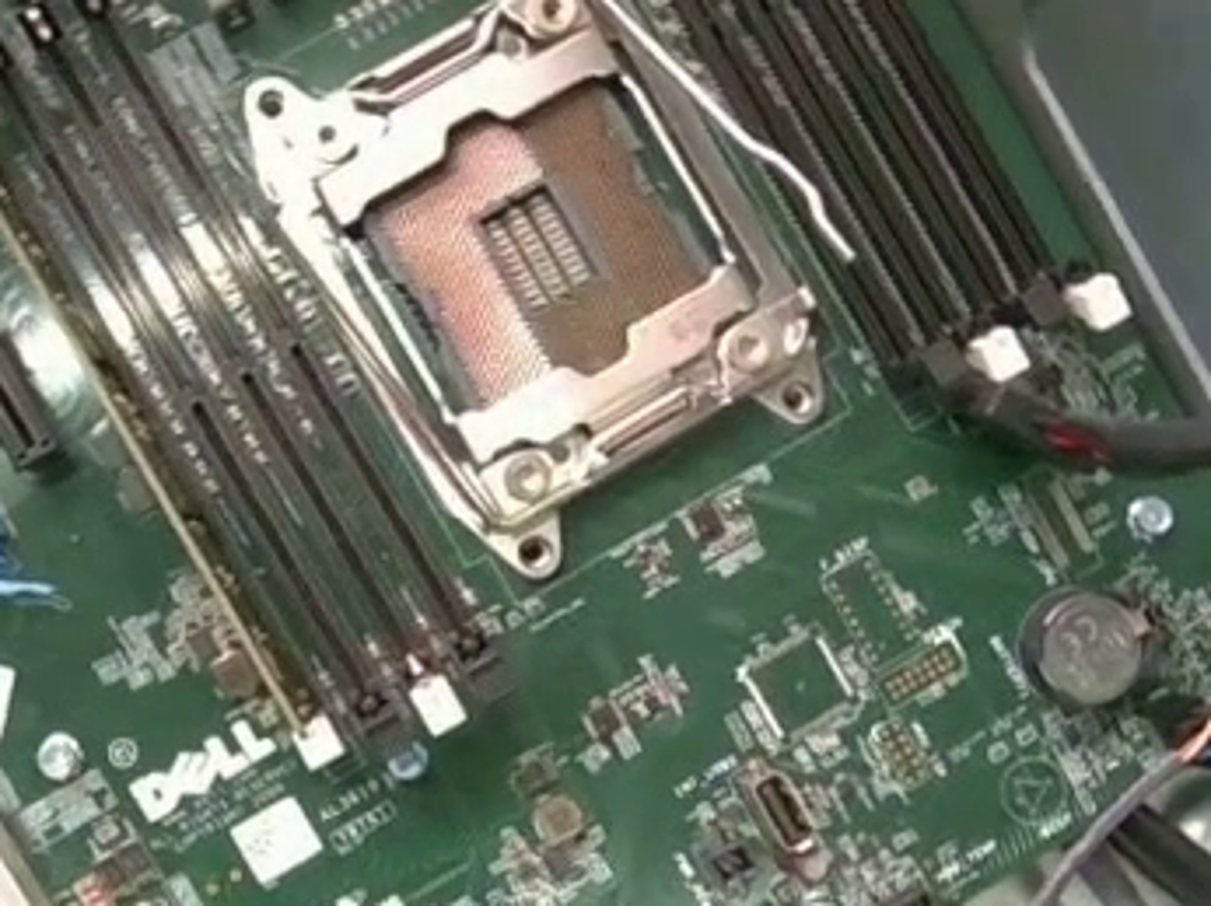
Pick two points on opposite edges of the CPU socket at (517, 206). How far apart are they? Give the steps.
Real size ≈ 8.3 cm
Opposite edges: (427, 41), (650, 449)
Apparent size = √((650 − 427)² + (449 − 41)²) = 465 px
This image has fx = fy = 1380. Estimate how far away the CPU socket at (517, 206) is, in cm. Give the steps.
Depth = focal length × real size / apparent size = 1380 × 8.3 / 465 = 24.6 cm
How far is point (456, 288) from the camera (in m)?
0.248
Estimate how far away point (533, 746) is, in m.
0.252
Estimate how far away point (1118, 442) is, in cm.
21.5
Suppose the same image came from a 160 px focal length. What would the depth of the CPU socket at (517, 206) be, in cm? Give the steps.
Depth = focal length × real size / apparent size = 160 × 8.3 / 465 = 2.9 cm
